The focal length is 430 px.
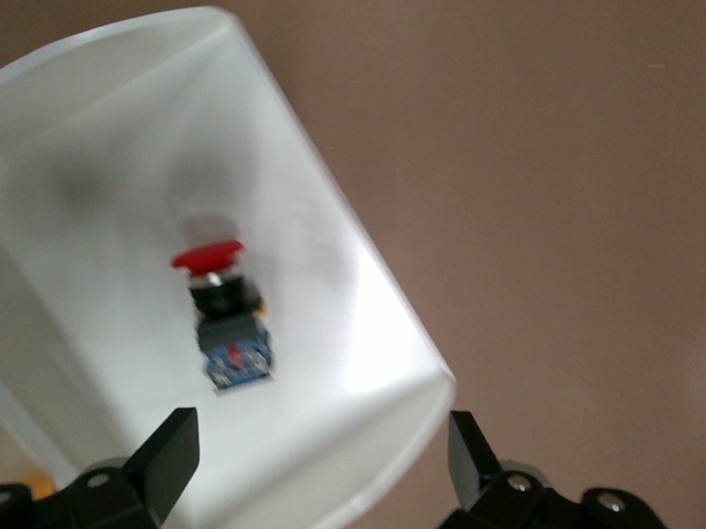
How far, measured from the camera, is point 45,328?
9.91 inches

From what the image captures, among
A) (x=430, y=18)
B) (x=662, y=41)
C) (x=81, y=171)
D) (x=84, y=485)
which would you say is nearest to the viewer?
(x=84, y=485)

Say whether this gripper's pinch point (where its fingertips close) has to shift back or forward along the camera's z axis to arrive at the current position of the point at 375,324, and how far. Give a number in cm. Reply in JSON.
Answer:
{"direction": "forward", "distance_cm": 11.7}

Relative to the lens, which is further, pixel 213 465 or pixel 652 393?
pixel 652 393

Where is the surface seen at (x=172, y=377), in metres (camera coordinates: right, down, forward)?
(-0.117, 0.071, 0.270)

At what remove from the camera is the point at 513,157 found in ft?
1.37

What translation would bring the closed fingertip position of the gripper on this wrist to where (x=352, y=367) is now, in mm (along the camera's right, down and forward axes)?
(9, 8, 121)

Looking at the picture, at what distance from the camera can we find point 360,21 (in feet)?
1.25

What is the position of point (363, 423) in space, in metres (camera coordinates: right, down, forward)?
(0.005, 0.105, 0.285)

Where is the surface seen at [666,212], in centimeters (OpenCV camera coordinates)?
(32.9, -5.7, 44.8)

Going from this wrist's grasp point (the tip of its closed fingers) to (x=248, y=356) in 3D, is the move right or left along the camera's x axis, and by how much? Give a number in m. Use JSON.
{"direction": "left", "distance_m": 0.053}

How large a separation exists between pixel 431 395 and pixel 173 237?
19.4 cm

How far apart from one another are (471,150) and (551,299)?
175mm

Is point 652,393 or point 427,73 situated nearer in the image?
point 427,73

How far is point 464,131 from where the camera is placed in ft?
1.34

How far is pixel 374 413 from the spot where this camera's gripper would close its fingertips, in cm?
13.1

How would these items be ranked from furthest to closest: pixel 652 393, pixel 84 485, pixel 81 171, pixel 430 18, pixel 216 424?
pixel 652 393
pixel 430 18
pixel 216 424
pixel 81 171
pixel 84 485

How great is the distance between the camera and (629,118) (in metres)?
0.43

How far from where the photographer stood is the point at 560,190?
429 millimetres

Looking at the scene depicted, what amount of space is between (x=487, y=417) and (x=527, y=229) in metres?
0.20

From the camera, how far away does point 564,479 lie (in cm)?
47.0

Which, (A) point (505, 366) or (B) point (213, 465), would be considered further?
(A) point (505, 366)

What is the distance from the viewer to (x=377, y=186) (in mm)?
403

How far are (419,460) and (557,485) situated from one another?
165mm

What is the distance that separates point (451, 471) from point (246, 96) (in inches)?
8.98

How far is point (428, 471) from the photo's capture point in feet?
1.47

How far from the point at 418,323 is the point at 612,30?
0.35 m
